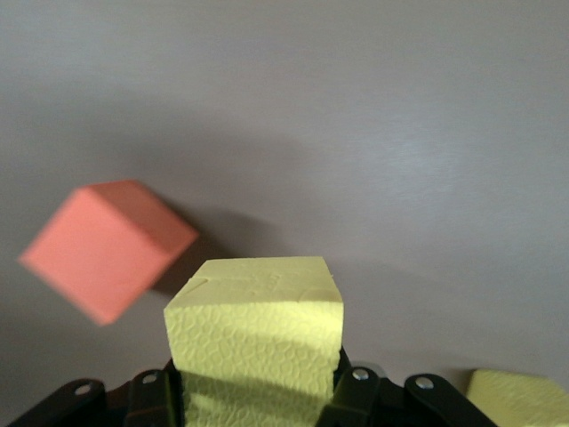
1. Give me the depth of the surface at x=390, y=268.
The distance between the lens and the surface at x=390, y=268 is 25 cm.
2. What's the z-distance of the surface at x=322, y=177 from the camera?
The z-distance from the camera to the surface at x=322, y=177 is 24 cm.
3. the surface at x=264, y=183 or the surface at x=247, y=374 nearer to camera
Checking the surface at x=264, y=183 against the surface at x=247, y=374, the one with less depth is the surface at x=247, y=374.
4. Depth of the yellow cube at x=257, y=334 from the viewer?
From where the picture was taken, the yellow cube at x=257, y=334 is about 12 cm away.
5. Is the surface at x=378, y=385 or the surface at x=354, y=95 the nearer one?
When the surface at x=378, y=385 and the surface at x=354, y=95 are compared by distance to the camera, the closer is the surface at x=378, y=385.
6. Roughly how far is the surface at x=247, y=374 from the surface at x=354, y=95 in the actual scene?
In the real scene, the surface at x=247, y=374 and the surface at x=354, y=95 are separated by 18 cm, point to point.
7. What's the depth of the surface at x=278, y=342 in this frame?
The camera sees the surface at x=278, y=342 at a depth of 12 cm.
